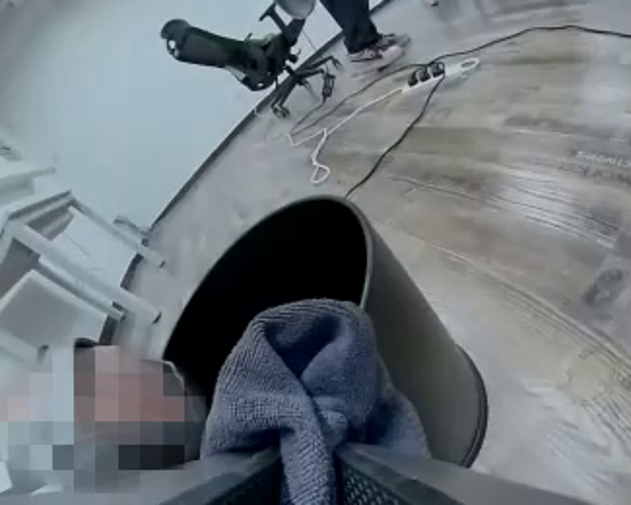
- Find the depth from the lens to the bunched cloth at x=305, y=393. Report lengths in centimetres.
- About 10 centimetres.
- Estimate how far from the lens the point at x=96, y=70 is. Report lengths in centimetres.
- About 254 centimetres.
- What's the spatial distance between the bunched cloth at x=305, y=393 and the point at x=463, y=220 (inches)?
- About 18 inches.
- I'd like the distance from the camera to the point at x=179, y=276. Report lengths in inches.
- About 55 inches.
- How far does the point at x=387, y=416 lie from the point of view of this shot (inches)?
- About 4 inches.
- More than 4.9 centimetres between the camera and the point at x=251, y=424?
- Yes.
